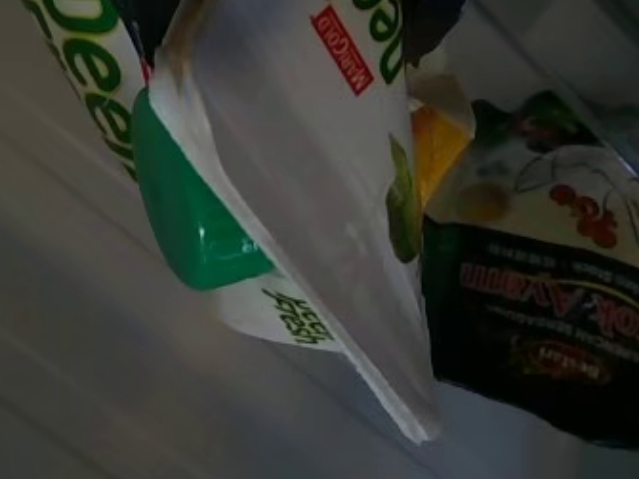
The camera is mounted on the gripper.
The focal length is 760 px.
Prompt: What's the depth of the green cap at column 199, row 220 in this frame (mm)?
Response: 93 millimeters or so.

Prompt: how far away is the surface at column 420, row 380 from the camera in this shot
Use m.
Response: The surface at column 420, row 380 sits about 0.099 meters away.

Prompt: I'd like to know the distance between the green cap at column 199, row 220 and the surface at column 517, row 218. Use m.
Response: It comes to 0.296 meters.

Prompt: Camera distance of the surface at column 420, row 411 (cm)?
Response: 9.8 centimeters, roughly.

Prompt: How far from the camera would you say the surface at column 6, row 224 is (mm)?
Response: Around 252 millimeters.

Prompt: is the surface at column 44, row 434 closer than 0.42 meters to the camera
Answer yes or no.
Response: Yes

